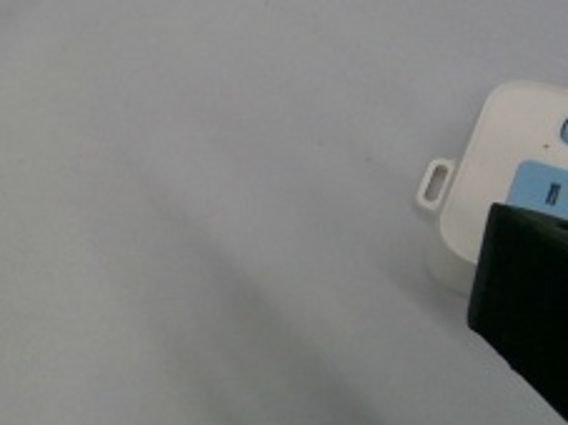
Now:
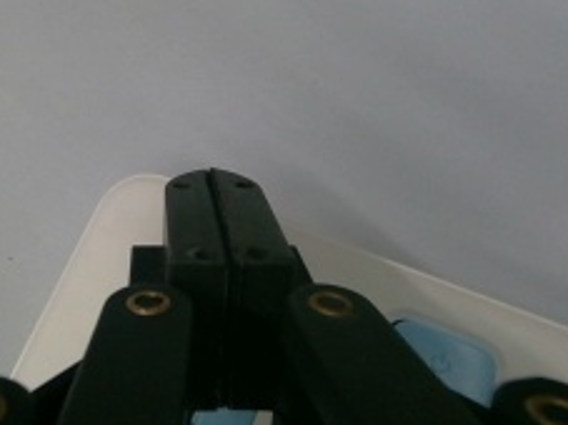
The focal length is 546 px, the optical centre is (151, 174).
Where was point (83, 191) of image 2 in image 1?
[419, 115]
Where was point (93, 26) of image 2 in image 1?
[401, 11]
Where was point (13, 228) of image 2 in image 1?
[365, 139]
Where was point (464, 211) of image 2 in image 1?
out of view
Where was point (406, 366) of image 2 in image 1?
on the gripper
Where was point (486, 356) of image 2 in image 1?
out of view
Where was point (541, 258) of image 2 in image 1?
out of view
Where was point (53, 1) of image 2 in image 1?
out of view
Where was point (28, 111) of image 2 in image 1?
[359, 65]
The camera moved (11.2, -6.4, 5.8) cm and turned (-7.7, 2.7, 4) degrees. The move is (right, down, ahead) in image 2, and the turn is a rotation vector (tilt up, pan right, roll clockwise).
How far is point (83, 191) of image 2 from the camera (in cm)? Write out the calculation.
Same point in image 1: (419, 115)
Lens distortion: small
With the camera's turn undone = (419, 115) rotated by (7.7, -2.7, -4) degrees = (387, 23)
Shift in x = 387 - 83 = 304 px
Pixels from centre = 387 - 151 = 236 px
Depth = (focal length × move right - pixels from centre × move ahead) / shift = (546 × 11.2 - 236 × 5.8) / 304 = (6115.2 - 1368.8) / 304 = 4746.4 / 304 = 15.6 cm
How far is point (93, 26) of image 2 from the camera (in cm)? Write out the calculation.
Same point in image 1: (401, 11)
Lens distortion: small
With the camera's turn undone = (401, 11) rotated by (7.7, -2.7, -4) degrees = (368, -86)
Shift in x = 368 - 93 = 275 px
Pixels from centre = 368 - 151 = 217 px
Depth = (focal length × move right - pixels from centre × move ahead) / shift = (546 × 11.2 - 217 × 5.8) / 275 = (6115.2 - 1258.6) / 275 = 4856.6 / 275 = 17.7 cm
